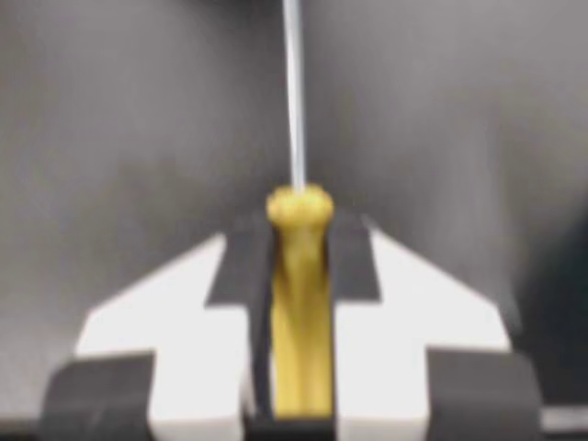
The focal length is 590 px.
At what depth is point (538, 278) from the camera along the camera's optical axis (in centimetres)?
30.4

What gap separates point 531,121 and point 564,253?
8.9cm

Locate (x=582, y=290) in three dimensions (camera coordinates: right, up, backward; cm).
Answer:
(14.8, -3.2, -29.8)

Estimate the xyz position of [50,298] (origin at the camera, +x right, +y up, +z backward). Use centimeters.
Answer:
(-13.3, -3.8, -32.3)

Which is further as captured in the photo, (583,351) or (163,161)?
(163,161)

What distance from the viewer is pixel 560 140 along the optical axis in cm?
34.6

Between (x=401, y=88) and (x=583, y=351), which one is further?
(x=401, y=88)

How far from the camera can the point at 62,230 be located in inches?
13.31

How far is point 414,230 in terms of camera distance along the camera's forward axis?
1.066ft

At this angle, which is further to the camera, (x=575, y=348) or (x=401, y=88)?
(x=401, y=88)

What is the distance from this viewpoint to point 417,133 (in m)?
0.356

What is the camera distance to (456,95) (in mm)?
367

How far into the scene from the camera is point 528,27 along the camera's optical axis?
0.392 meters

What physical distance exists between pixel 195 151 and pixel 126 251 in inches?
2.82

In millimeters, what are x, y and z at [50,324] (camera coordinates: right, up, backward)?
(-130, -52, -316)

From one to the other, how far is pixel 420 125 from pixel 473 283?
107 mm

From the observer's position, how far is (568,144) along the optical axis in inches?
13.54

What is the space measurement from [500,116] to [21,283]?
29.5cm

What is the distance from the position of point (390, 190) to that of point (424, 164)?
0.089 feet

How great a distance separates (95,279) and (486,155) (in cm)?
23.6

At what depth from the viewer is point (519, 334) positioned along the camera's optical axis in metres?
0.289
